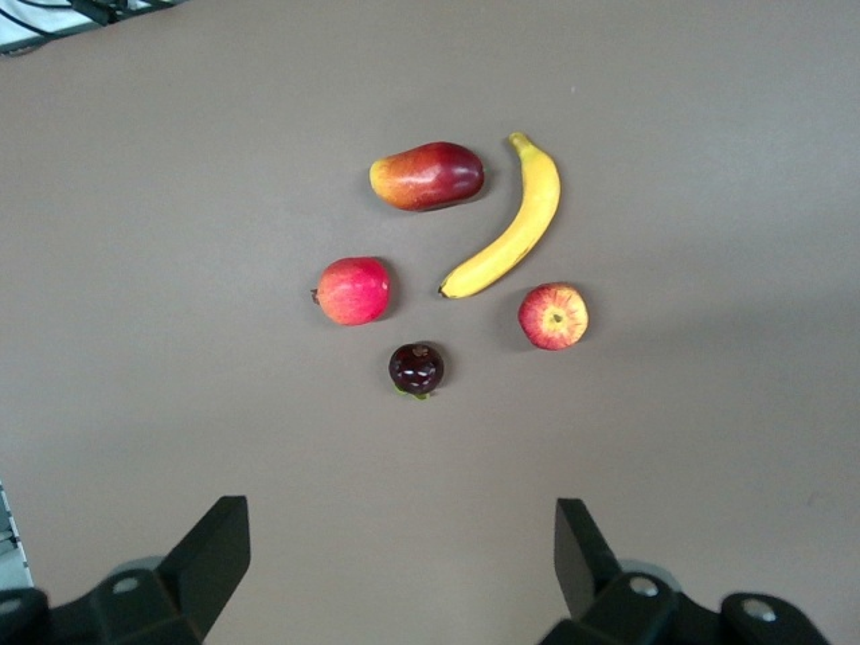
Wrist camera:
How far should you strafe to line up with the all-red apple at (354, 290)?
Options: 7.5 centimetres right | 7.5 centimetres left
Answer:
7.5 centimetres left
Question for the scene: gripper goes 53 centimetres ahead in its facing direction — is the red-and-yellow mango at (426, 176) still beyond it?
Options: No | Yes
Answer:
No
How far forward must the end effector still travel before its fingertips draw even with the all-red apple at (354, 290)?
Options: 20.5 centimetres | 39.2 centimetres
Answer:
39.2 centimetres
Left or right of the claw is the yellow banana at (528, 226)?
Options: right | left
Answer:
right
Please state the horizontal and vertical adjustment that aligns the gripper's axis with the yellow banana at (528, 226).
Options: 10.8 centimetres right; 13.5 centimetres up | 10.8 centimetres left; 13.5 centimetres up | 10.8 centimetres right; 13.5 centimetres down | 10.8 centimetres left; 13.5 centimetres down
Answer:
10.8 centimetres right; 13.5 centimetres up
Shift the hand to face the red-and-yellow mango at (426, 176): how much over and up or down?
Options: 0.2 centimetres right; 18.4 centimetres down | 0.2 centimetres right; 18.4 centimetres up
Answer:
0.2 centimetres right; 18.4 centimetres up
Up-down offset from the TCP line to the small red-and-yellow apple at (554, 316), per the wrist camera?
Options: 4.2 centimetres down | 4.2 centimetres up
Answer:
4.2 centimetres up
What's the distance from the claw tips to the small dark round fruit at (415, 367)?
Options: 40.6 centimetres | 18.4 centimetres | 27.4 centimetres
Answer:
40.6 centimetres
